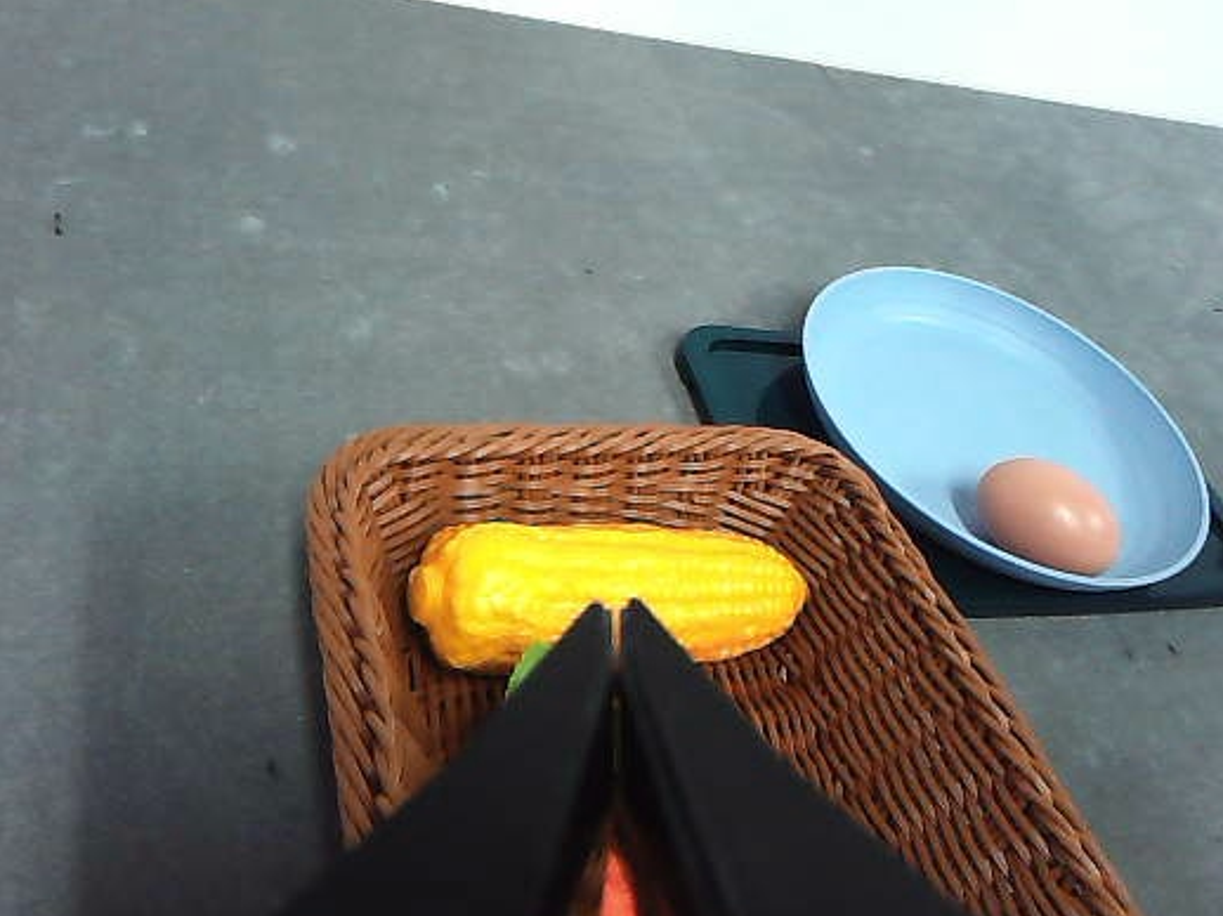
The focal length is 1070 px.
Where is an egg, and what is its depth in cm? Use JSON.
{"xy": [1042, 511], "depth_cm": 45.8}
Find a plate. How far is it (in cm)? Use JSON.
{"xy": [943, 376], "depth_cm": 56.7}
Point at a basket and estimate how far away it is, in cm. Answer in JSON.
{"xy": [879, 699], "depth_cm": 35.1}
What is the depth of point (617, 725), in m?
0.108
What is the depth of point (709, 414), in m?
0.482
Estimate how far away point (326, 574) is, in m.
0.288
